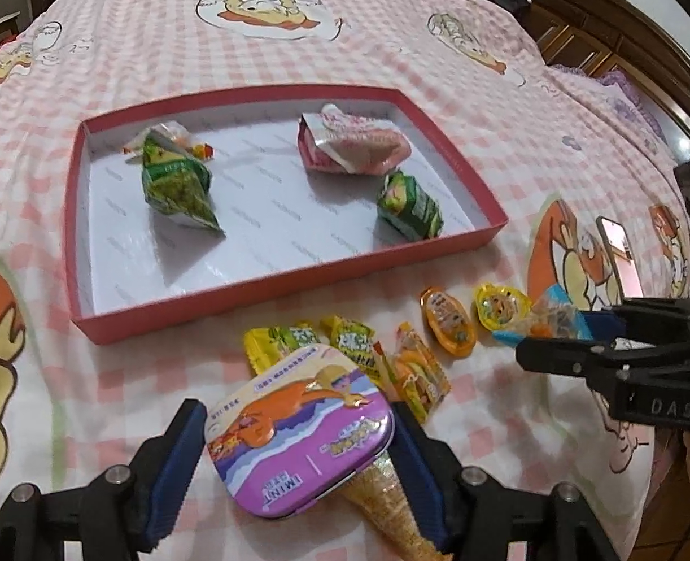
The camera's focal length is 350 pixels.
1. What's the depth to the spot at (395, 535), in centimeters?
12.8
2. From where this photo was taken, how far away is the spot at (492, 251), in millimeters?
257
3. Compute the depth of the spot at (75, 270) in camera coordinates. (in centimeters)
13.9
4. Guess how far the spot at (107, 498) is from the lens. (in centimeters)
5.2
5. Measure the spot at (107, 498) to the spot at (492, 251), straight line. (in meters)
0.275
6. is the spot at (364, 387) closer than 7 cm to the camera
No
